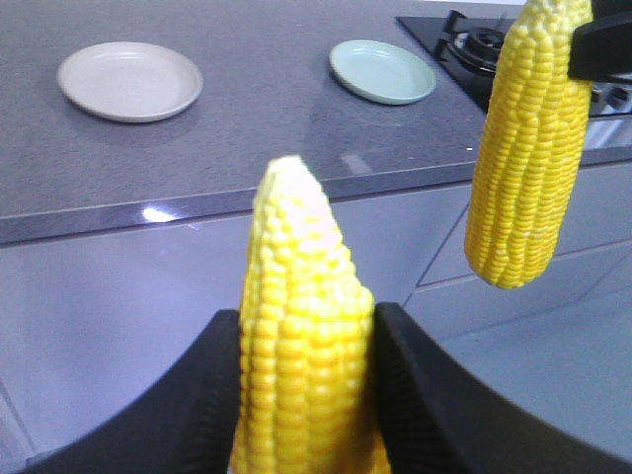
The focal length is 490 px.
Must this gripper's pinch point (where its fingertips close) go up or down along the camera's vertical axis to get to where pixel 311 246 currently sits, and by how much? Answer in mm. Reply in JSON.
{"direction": "up", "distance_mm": 24}

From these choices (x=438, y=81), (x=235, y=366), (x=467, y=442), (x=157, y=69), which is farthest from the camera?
(x=438, y=81)

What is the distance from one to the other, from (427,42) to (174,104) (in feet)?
2.111

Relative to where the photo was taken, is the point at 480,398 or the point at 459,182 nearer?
the point at 480,398

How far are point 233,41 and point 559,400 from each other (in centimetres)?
153.8

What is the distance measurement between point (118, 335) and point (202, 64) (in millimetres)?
487

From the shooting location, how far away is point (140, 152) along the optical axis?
0.679 meters

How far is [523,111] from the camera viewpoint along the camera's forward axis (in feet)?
0.796

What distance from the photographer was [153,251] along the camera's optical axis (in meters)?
0.702

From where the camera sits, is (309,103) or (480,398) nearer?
(480,398)

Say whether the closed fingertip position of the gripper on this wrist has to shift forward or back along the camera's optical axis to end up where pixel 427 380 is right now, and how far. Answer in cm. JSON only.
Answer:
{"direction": "back", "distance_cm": 3.9}

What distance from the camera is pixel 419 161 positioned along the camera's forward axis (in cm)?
80.5

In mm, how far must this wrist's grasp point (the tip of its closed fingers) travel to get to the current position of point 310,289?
22

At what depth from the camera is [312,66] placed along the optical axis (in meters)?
0.912

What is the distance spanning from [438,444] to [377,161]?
2.412 ft

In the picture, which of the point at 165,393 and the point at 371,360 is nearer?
the point at 165,393

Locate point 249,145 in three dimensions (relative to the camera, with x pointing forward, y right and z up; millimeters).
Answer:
(740, -83, 108)

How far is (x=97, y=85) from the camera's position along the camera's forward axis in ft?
2.371

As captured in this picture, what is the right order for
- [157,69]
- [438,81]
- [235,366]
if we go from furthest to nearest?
[438,81] > [157,69] > [235,366]

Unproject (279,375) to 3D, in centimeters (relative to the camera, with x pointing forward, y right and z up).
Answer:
(9.9, -0.5, -3.2)

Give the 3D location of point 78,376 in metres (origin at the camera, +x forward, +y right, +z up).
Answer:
(0.895, -0.412, -0.293)

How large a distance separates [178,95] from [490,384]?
90.0 centimetres

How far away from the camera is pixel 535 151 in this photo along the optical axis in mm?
255

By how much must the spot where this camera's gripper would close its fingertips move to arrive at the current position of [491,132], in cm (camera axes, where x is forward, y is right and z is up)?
(13.6, 9.8, 7.4)

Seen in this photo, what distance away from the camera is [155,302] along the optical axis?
79.6 centimetres

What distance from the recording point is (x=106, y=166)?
2.125 ft

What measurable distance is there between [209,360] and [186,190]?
58.4 cm
